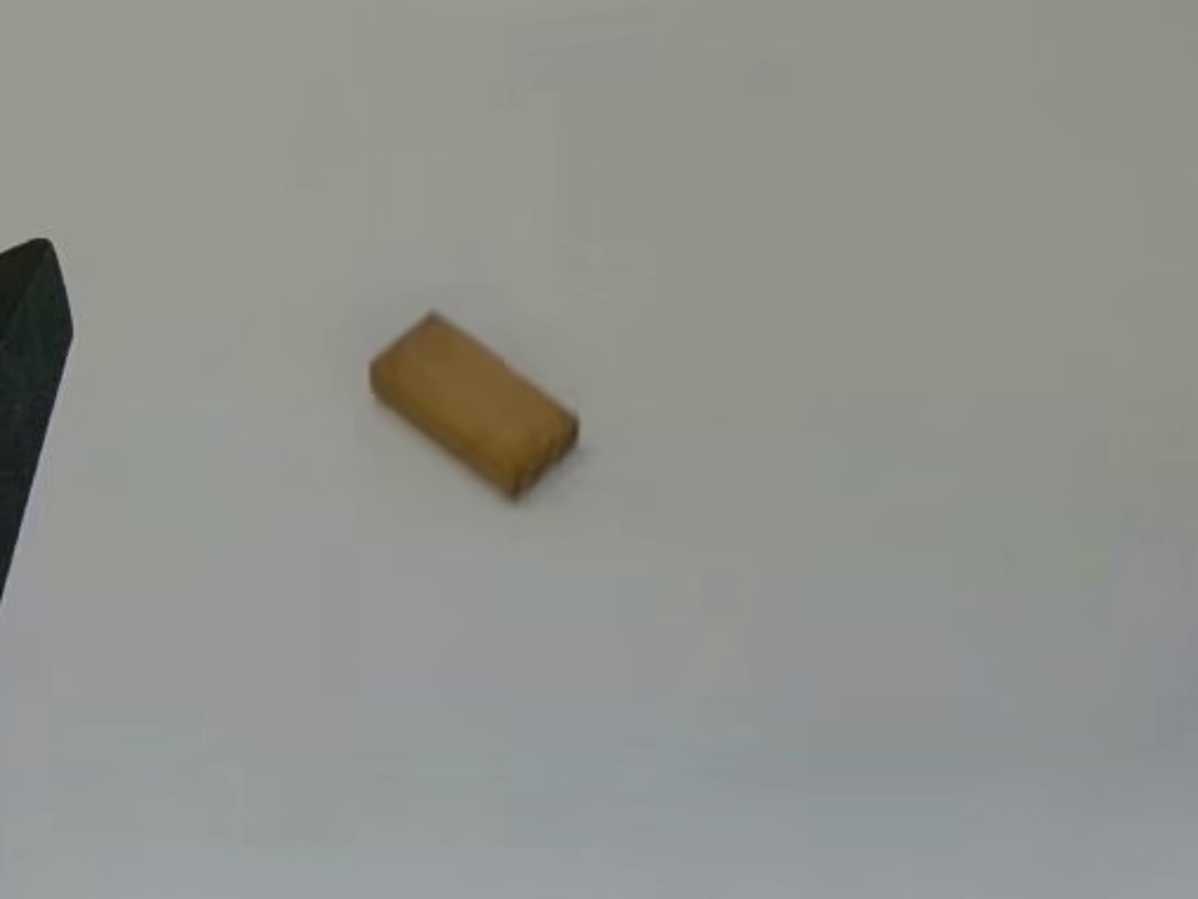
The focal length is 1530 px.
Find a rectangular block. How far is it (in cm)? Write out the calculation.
Position in the image: (446, 381)
Edges: (392, 343), (552, 463)
Apparent span = √((552 − 392)² + (463 − 343)²) = 200 px
Actual span ≈ 6.0 cm
Distance = focal length × actual span / apparent span = 1530 × 6.0 / 200 = 45.9 cm
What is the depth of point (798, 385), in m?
0.462
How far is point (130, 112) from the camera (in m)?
0.531
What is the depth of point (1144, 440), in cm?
45.0
